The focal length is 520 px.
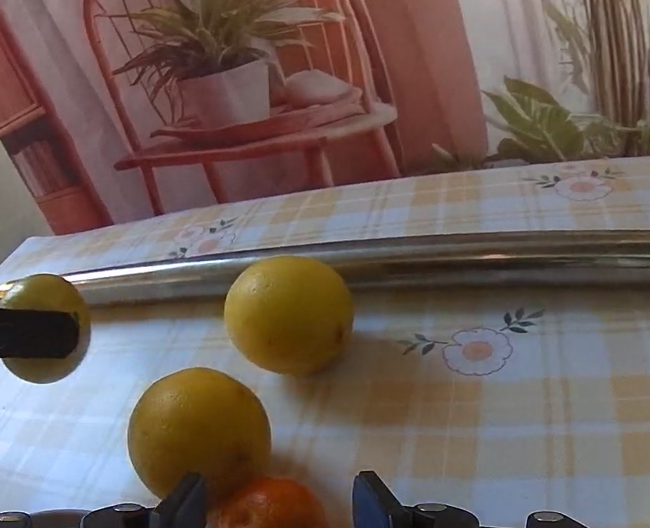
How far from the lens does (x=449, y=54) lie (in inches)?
24.07

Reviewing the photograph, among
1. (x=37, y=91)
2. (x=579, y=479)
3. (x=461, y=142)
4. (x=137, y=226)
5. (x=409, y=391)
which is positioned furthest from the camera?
(x=37, y=91)

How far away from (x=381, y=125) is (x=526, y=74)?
0.681 feet

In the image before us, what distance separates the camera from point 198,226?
449 millimetres

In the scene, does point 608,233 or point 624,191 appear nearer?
point 608,233

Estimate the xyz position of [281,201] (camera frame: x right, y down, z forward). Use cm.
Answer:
(-3.7, -5.4, 45.3)

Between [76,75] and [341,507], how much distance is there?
32.59 inches

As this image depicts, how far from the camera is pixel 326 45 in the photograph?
0.65 metres

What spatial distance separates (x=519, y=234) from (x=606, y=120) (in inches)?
17.56

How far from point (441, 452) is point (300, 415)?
0.227 feet

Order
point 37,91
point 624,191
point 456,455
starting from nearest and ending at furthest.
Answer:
1. point 456,455
2. point 624,191
3. point 37,91

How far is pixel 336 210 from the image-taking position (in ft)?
1.31

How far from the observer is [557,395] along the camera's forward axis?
204mm

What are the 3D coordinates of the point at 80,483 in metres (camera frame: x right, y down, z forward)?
(-0.125, 0.109, 0.234)

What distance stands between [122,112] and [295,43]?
12.74 inches

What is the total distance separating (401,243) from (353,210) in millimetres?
123

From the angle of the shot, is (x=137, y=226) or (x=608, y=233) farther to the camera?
(x=137, y=226)

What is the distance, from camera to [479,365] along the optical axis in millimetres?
231

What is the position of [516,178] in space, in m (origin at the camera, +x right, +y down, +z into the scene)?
(0.141, -0.067, 0.374)

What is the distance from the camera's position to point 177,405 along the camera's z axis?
7.26 inches

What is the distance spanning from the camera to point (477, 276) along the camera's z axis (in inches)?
10.18

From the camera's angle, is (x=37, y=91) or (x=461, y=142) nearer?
(x=461, y=142)

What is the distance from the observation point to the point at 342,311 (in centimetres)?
24.3
